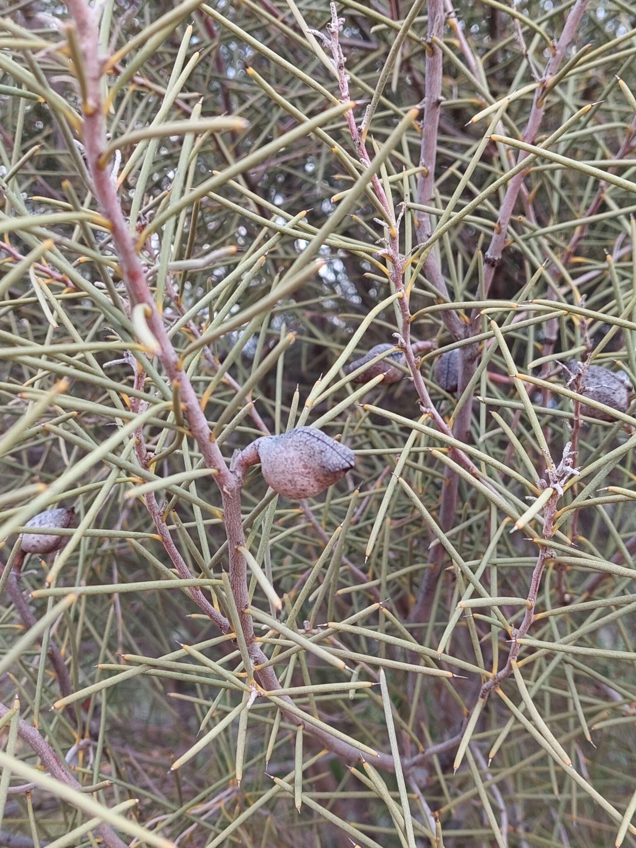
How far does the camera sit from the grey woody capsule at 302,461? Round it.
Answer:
around 26 centimetres
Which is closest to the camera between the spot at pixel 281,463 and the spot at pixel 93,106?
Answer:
the spot at pixel 93,106
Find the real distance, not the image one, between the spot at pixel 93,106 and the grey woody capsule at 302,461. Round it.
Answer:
around 10 centimetres
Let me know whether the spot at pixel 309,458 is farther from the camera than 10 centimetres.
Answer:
yes
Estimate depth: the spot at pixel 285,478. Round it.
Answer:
around 26 centimetres
